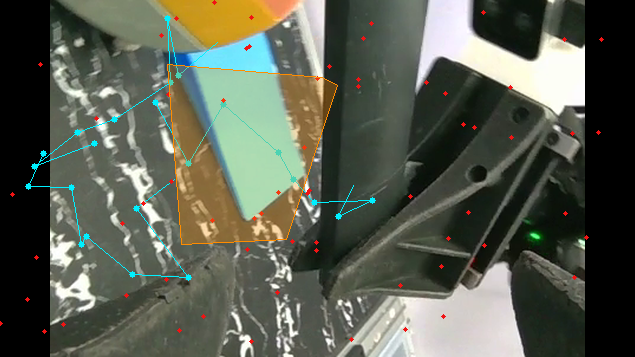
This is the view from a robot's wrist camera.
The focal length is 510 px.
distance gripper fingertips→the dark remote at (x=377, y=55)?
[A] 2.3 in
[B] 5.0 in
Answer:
A
